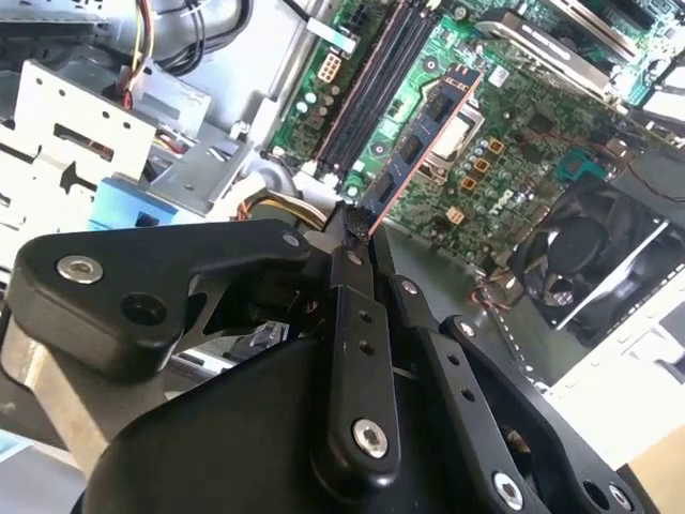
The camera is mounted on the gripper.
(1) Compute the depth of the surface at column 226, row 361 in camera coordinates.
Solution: The z-distance from the camera to the surface at column 226, row 361 is 27.1 cm.
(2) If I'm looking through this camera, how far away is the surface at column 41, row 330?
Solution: The distance from the camera to the surface at column 41, row 330 is 6.5 cm.
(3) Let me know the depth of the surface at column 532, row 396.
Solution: The distance from the camera to the surface at column 532, row 396 is 9.6 cm.
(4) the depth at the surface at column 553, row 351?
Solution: The depth of the surface at column 553, row 351 is 29.4 cm.
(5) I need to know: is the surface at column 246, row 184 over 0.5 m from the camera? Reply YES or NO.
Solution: NO
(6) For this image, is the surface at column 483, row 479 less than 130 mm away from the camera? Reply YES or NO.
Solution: YES
